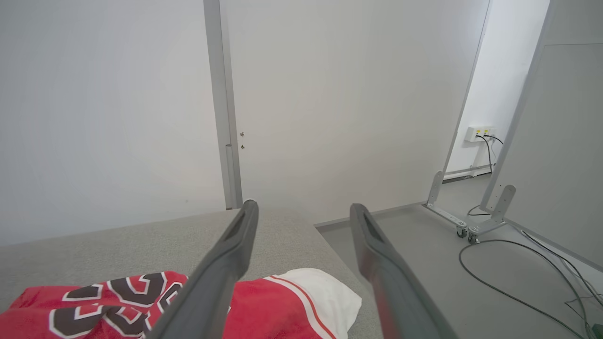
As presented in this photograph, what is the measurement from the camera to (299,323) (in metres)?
0.240

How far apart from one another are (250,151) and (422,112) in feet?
2.252

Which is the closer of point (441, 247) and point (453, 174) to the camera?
point (441, 247)

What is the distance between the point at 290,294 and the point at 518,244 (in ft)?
3.745

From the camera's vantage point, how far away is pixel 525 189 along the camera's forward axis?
0.891 meters

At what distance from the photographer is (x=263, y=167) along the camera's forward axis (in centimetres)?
71.4

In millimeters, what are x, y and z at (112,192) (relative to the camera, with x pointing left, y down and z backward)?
(444, 57, -538)

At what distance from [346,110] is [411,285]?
29.33 inches

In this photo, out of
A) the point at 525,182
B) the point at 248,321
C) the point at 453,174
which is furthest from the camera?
the point at 453,174

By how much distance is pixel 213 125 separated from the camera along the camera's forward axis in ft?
1.905

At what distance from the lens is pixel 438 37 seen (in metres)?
0.802

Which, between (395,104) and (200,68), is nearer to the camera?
(200,68)

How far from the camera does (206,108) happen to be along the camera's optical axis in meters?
0.560

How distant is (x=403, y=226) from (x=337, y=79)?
0.738 m

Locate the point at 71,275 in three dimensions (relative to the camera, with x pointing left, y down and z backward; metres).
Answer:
(0.316, 0.148, -0.305)

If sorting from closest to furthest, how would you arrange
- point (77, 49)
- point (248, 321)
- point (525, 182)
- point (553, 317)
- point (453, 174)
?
point (248, 321) < point (77, 49) < point (553, 317) < point (525, 182) < point (453, 174)

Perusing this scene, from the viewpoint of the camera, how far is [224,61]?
1.810 feet

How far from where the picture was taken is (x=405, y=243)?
0.957 m

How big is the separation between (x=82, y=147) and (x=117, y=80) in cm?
16.1

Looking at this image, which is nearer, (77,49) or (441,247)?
(77,49)

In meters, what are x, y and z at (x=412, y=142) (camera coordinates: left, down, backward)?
(-0.462, -0.105, -0.951)

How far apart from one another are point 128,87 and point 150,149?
142 millimetres

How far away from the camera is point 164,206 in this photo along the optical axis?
600 mm
